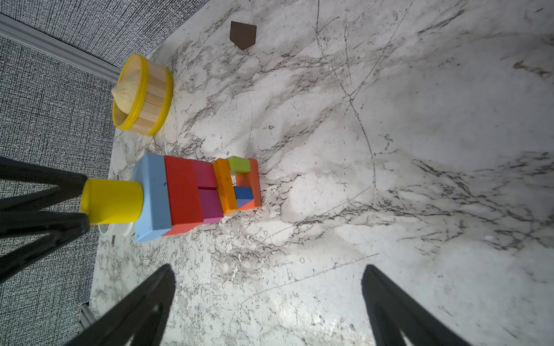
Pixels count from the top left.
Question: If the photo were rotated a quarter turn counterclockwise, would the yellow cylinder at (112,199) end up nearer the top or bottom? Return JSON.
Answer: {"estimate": "bottom"}

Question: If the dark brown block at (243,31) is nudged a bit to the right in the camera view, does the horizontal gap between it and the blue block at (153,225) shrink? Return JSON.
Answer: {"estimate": "no"}

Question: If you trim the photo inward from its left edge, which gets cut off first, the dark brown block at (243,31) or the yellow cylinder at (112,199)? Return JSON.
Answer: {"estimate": "the yellow cylinder"}

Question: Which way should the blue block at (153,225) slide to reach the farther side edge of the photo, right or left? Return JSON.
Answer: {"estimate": "right"}

